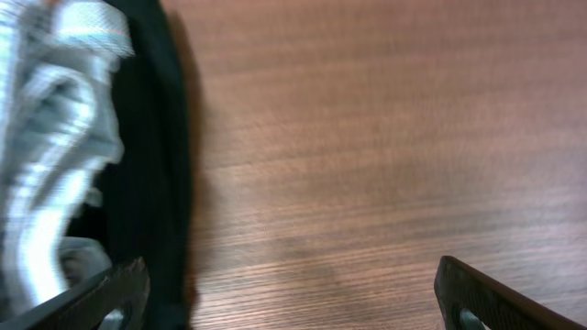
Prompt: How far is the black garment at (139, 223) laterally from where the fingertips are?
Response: 0.085 m to the left

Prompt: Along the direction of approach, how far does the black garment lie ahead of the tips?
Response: around 0.064 m

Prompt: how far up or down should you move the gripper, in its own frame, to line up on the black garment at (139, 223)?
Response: 0.030 m down

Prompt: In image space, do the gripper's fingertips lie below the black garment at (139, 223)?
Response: yes

